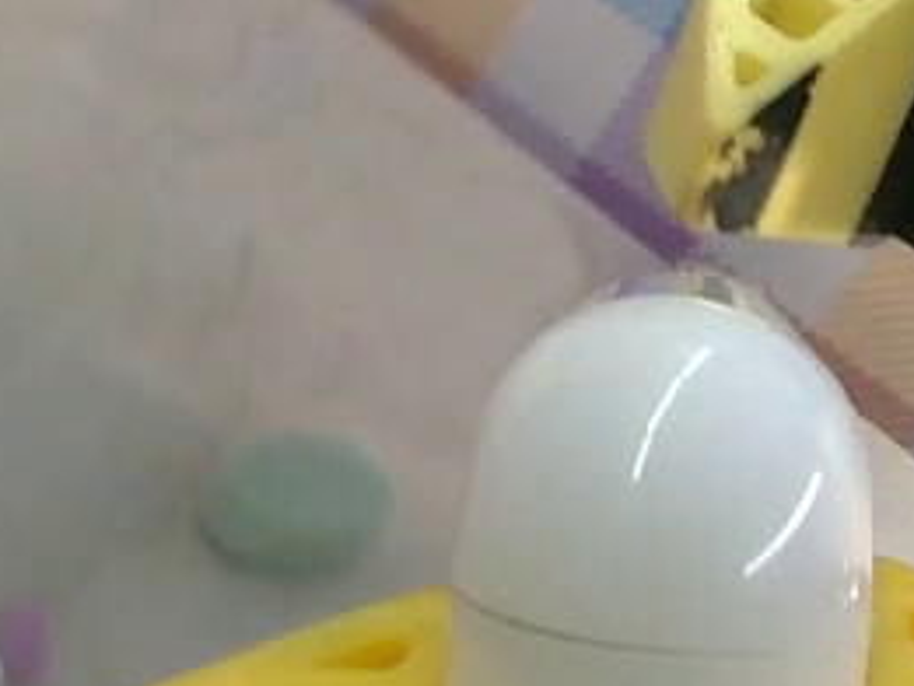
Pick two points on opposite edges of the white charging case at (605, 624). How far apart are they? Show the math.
Real size ≈ 2.0 cm
Endpoints: (449, 624), (870, 624)
Size in pixels = 870 - 449 = 421 px
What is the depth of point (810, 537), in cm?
6.2
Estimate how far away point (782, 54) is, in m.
0.177
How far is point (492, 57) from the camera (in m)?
0.880
